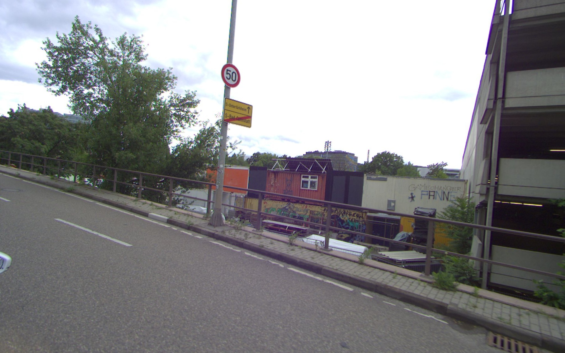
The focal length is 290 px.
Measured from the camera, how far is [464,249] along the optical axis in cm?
1361

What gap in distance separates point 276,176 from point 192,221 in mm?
19138

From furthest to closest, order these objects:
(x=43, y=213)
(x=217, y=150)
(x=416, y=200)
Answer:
1. (x=416, y=200)
2. (x=217, y=150)
3. (x=43, y=213)

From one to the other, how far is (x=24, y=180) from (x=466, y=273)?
20.9 m

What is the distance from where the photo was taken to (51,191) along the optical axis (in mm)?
12322

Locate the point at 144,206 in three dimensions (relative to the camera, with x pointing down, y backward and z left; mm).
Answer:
(721, -9858, 4725)

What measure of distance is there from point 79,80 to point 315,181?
17372 mm

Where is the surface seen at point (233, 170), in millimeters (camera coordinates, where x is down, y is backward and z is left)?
(-1344, -29706, 5130)

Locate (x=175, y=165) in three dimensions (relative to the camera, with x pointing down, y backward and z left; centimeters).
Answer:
(-97, -1524, 568)

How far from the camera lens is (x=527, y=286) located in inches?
368

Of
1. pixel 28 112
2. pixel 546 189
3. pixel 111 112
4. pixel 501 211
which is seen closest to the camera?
pixel 546 189

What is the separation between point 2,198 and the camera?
9058 millimetres

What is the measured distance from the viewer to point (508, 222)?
33959 millimetres

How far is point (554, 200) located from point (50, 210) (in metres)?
14.5

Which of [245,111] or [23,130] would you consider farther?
[23,130]

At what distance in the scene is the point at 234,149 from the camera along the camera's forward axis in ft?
52.2

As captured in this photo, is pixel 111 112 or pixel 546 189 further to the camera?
pixel 111 112

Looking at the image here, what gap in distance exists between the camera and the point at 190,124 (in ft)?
60.4

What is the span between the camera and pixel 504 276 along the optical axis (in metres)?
9.65

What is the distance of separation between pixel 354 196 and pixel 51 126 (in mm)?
30011

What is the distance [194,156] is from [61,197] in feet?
19.6

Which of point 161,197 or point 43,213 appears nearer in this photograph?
point 43,213

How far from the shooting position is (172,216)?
844 cm
